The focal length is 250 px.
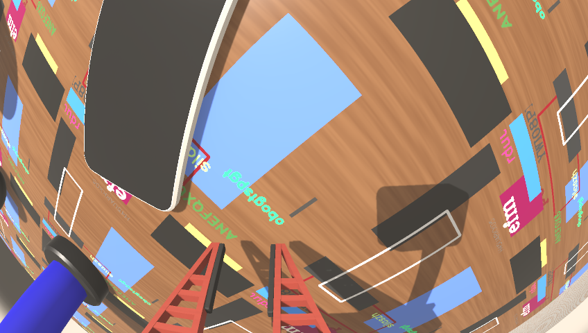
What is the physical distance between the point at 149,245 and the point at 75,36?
0.485 ft

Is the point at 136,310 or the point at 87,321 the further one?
the point at 87,321

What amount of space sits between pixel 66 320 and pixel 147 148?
8.84 inches

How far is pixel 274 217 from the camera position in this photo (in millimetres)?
127

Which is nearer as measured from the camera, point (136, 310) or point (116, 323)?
point (136, 310)

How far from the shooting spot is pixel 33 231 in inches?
7.51

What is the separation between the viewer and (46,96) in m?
0.111

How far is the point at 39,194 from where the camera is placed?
15.5 cm

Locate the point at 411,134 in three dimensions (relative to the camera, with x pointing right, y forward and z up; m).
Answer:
(0.052, 0.101, 0.014)

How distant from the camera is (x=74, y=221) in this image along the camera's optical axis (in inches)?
6.22

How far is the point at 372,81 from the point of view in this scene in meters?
0.094

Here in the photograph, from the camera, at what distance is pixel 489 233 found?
0.390ft

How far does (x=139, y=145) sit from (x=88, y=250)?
0.531ft

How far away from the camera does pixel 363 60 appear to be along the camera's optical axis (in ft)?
0.300

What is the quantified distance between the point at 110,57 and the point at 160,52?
0.107ft

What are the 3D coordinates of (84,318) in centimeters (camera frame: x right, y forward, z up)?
(-39.2, 28.6, -28.5)

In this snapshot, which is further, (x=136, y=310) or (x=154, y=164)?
(x=136, y=310)

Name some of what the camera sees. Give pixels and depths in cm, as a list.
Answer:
- phone (150, 91): 9.7 cm
